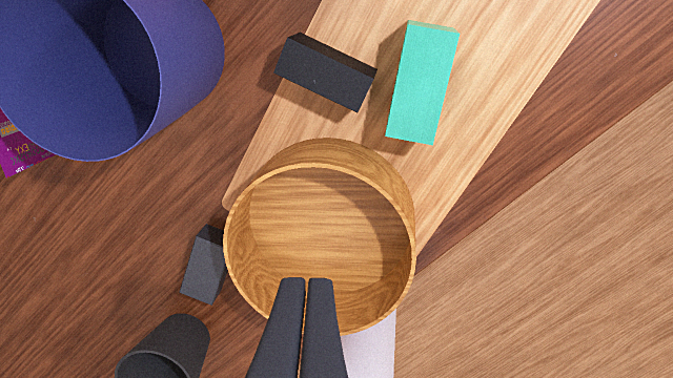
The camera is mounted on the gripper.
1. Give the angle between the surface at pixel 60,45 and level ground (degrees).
87 deg
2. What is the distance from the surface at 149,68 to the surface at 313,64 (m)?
0.18 metres
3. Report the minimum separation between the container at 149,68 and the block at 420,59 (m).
0.16 metres
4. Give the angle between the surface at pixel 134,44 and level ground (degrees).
0 deg
